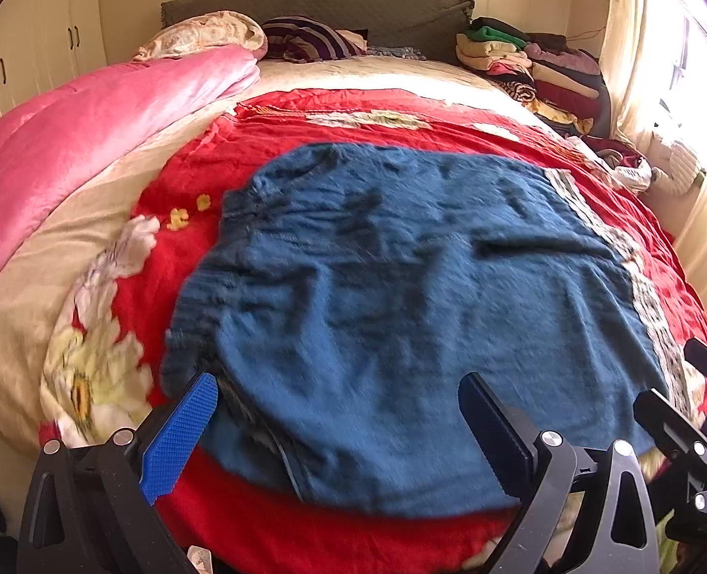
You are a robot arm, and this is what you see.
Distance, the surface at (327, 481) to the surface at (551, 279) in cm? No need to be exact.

23

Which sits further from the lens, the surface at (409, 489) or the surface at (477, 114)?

surface at (477, 114)

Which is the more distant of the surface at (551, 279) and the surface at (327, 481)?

surface at (551, 279)

